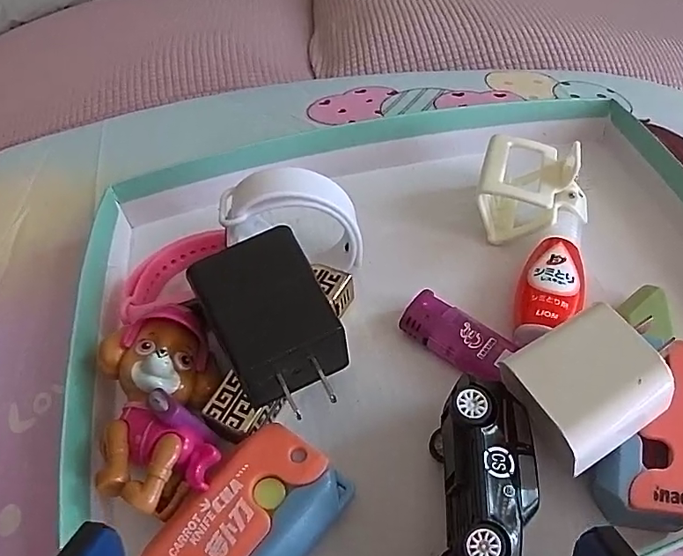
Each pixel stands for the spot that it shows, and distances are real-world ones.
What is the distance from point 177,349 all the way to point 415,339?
9.1cm

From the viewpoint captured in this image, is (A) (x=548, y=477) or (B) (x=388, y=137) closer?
(A) (x=548, y=477)

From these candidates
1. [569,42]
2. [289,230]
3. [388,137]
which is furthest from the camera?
[569,42]

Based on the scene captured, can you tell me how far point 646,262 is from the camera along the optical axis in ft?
0.751

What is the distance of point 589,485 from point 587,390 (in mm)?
42

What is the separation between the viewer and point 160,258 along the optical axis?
243 millimetres

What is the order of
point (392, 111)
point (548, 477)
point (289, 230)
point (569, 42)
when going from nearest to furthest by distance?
1. point (548, 477)
2. point (289, 230)
3. point (392, 111)
4. point (569, 42)

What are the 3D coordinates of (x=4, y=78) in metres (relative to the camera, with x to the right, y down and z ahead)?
(-0.394, -0.255, 0.526)

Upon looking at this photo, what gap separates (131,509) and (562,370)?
0.513 ft

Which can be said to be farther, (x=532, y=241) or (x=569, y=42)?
(x=569, y=42)

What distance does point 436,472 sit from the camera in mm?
173

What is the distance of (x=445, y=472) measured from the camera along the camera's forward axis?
0.527 ft

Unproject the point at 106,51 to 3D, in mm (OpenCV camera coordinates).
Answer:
(-250, -255, 514)

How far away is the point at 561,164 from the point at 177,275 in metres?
0.187

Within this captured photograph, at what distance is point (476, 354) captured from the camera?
0.631 feet

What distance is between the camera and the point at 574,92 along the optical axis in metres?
0.350

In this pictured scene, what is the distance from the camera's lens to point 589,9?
49.3 centimetres

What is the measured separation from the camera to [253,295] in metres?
0.178

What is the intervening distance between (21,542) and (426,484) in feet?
0.523

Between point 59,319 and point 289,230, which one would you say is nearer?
point 289,230

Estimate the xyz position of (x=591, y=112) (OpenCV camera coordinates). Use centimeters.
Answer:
(14.4, -10.1, 28.3)

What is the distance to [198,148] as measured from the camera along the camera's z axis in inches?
13.12

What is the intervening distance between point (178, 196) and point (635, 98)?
32.2cm
